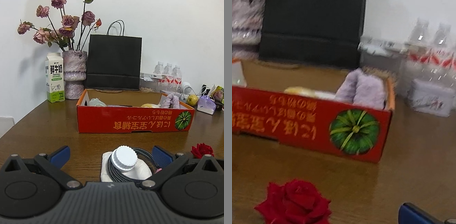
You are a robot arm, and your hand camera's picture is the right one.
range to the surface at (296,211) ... 16.9 cm
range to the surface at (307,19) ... 60.8 cm
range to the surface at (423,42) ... 66.6 cm
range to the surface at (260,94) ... 30.6 cm
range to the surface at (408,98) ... 62.9 cm
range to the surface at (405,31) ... 68.3 cm
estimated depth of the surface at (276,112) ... 31.2 cm
